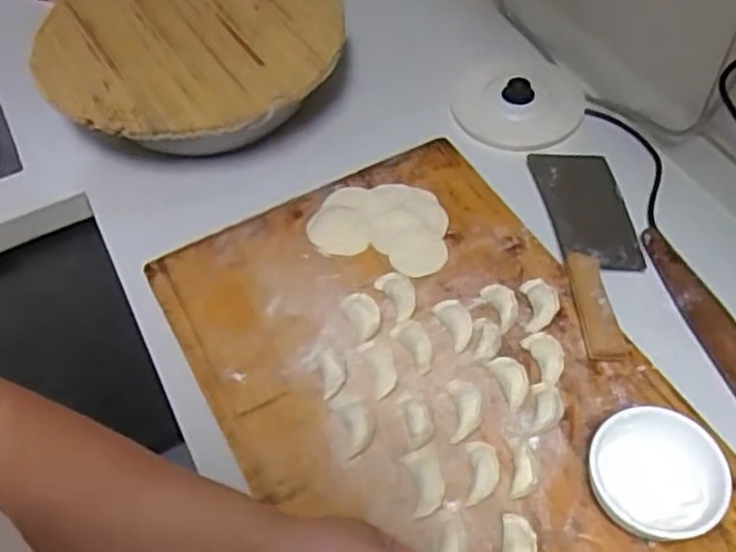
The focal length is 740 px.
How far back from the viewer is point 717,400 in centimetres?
64.3

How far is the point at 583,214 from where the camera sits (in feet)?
2.456

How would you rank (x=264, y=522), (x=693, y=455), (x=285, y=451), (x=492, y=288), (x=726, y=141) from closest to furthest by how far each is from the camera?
(x=264, y=522) → (x=693, y=455) → (x=285, y=451) → (x=492, y=288) → (x=726, y=141)

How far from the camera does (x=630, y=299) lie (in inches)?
27.94

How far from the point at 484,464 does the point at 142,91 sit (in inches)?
20.23

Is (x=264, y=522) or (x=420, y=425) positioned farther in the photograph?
(x=420, y=425)

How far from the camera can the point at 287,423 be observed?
62.5 centimetres

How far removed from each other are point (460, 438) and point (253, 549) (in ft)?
0.820

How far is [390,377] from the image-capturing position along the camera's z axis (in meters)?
0.628

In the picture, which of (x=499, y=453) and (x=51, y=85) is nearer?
(x=499, y=453)

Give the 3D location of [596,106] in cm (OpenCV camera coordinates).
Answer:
(26.8, -19.8, 86.5)

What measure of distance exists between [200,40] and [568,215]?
442 millimetres

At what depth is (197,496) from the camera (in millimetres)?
400

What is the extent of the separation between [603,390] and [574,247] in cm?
15.1

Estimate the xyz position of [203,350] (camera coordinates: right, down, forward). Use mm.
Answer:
(-150, 68, 670)

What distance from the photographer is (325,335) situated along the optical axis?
679 millimetres

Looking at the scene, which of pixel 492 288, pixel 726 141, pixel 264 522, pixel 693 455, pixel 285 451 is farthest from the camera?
pixel 726 141

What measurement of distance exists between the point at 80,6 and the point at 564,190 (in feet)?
1.974

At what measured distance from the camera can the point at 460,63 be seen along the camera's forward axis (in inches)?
41.64

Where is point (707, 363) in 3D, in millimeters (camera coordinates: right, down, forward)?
(307, 79, 666)

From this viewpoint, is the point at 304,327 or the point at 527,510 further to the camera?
the point at 304,327

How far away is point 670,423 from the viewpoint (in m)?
0.557

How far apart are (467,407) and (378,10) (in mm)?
735
